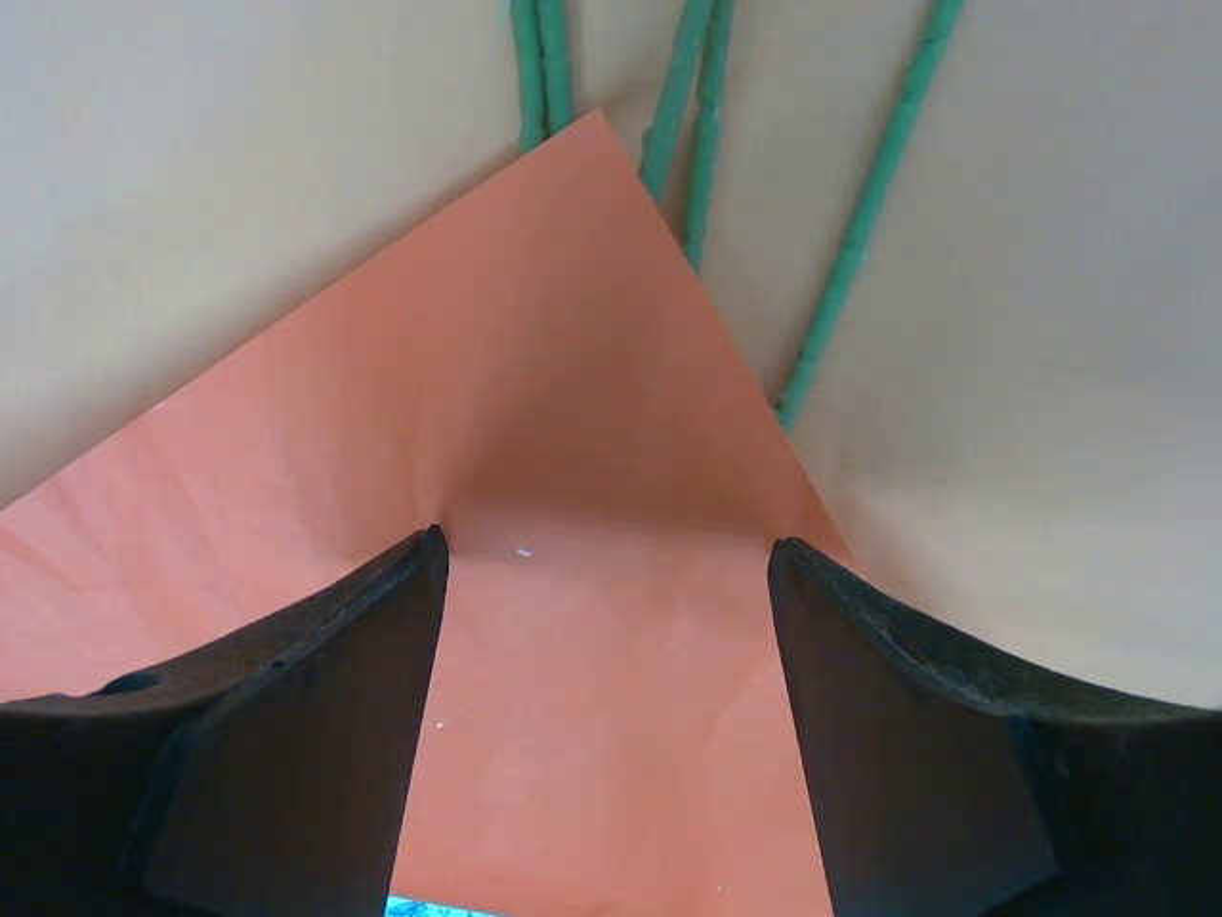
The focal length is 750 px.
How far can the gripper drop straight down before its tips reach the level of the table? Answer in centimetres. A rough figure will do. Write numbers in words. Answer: Two centimetres.
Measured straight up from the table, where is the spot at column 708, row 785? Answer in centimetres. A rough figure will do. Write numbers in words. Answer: Zero centimetres.
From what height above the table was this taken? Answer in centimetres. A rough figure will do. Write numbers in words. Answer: Fifteen centimetres.
